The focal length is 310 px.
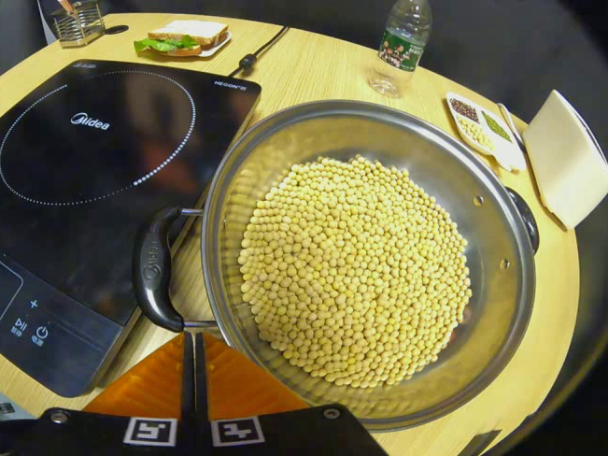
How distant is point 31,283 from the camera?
123mm

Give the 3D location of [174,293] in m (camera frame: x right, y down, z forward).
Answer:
(-0.089, 0.055, 0.193)

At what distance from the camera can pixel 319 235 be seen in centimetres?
23.4

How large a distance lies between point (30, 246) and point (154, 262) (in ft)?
0.309

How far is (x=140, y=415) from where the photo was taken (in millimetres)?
66

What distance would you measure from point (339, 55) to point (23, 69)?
1.862 ft

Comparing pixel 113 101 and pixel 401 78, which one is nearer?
pixel 113 101

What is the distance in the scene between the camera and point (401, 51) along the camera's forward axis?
1.109 feet

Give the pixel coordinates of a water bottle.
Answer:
[402,43]

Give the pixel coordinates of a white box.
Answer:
(567, 160)

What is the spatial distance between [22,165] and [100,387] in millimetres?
210

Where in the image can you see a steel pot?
[487,174]

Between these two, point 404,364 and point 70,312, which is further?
point 404,364

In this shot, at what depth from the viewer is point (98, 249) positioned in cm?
15.0

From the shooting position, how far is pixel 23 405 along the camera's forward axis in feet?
0.354

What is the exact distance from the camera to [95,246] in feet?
0.492

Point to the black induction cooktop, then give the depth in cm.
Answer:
(86, 174), 17.0 cm

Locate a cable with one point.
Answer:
(251, 58)

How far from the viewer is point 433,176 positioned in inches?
11.23

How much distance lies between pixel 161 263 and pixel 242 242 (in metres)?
0.072

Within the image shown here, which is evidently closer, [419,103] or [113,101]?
[113,101]

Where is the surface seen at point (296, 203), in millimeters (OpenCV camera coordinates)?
(-6, -22, 241)

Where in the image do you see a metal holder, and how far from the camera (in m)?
(78,22), 0.283 m
